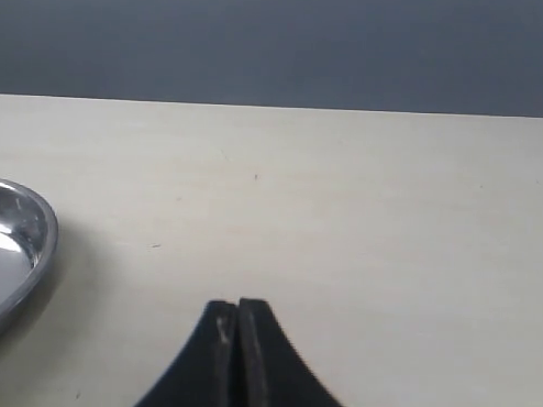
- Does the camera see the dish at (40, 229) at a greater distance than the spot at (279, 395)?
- Yes
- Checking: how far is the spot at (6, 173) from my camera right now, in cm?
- 50.0 cm
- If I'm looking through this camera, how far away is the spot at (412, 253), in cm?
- 40.0 cm
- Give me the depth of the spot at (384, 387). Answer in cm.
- 30.3 cm
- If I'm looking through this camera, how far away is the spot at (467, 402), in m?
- 0.296 m
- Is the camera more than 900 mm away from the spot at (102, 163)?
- No
